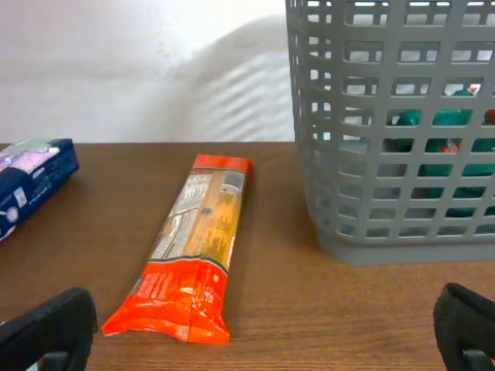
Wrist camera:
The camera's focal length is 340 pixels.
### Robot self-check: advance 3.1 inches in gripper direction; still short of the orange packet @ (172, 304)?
yes

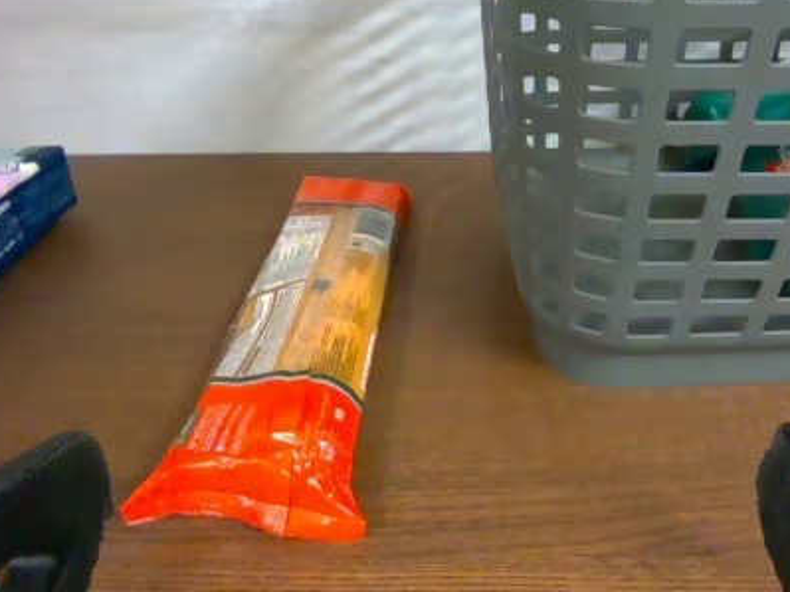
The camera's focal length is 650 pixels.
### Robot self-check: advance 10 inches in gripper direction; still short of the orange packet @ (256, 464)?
no

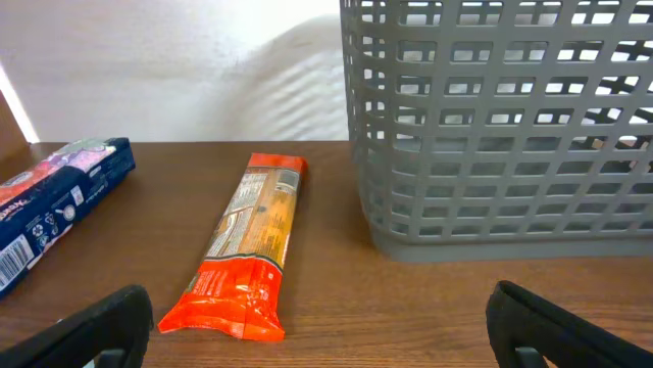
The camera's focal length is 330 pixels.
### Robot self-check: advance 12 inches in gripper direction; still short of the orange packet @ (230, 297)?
no

